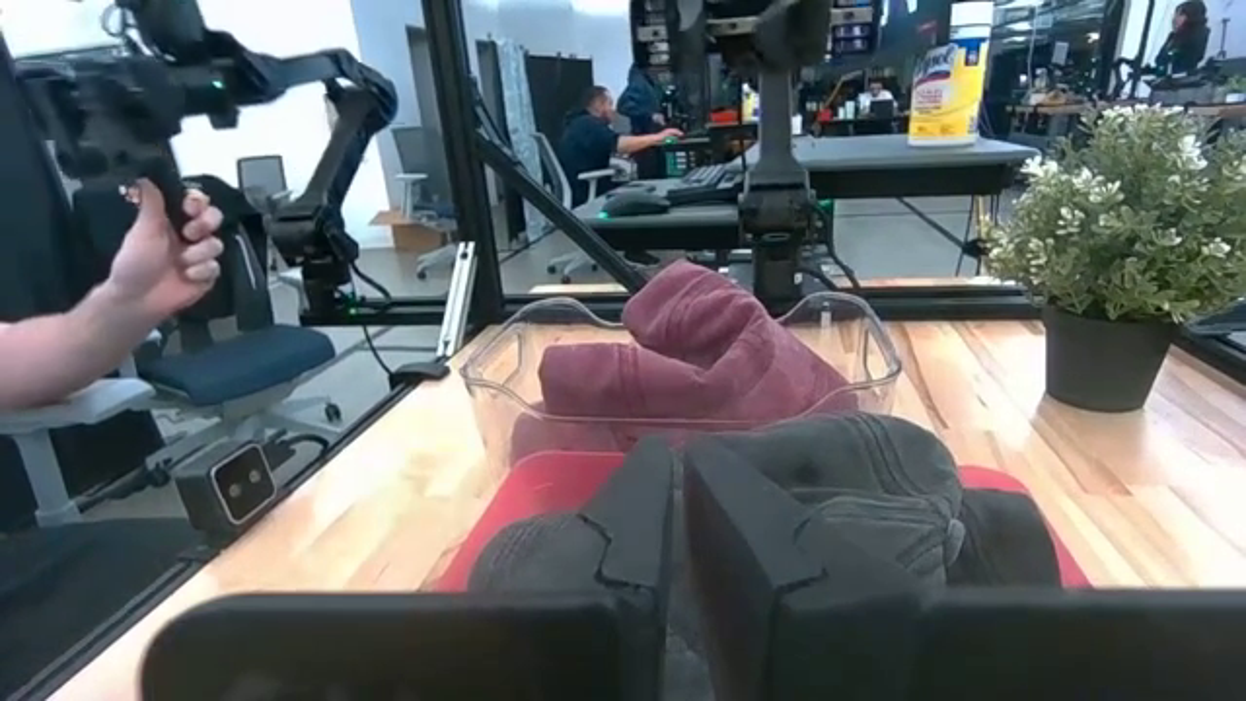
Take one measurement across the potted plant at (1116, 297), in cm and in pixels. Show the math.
Physical span ≈ 22.1 cm
Edges: (1116, 108), (1116, 409)
Span in the image = 409 - 108 = 301 px
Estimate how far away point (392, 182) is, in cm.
367.4
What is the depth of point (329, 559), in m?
0.396
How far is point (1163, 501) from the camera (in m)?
0.384
